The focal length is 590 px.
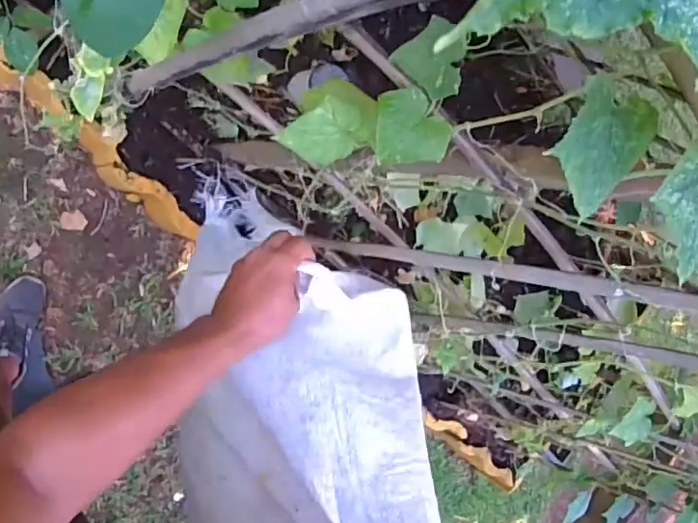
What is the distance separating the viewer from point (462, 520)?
192.6 centimetres

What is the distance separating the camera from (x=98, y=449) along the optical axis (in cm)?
36.2

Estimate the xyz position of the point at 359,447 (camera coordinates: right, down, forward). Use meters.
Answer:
(0.013, 0.172, 0.537)

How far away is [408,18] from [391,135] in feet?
0.373

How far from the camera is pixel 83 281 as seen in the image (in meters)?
1.228

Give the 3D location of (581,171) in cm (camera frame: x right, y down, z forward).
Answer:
(12.9, -5.1, 30.6)

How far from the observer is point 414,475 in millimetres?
515

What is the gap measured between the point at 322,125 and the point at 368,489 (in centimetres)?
34.6

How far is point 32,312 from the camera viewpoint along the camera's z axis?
1.137 metres

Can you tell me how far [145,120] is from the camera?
1.019 meters

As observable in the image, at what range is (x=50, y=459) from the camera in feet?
1.050

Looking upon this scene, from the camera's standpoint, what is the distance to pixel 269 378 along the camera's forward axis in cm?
59.0

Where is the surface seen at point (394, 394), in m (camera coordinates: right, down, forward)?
(0.048, 0.132, 0.587)

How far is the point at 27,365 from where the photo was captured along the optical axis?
43.55 inches
